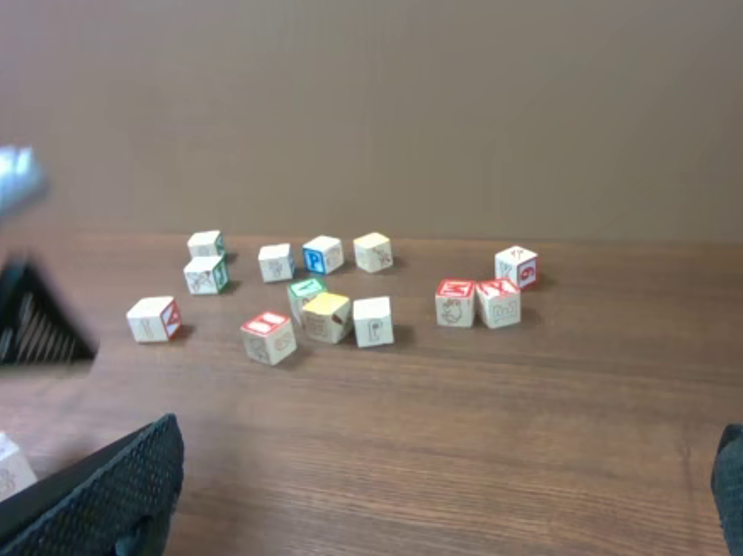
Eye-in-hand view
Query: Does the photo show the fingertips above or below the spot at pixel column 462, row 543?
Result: above
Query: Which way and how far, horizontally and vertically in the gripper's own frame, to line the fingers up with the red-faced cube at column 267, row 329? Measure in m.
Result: left by 0.147; down by 0.170
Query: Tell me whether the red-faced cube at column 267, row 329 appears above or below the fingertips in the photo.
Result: above
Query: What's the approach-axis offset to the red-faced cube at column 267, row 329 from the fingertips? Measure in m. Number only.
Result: 0.301
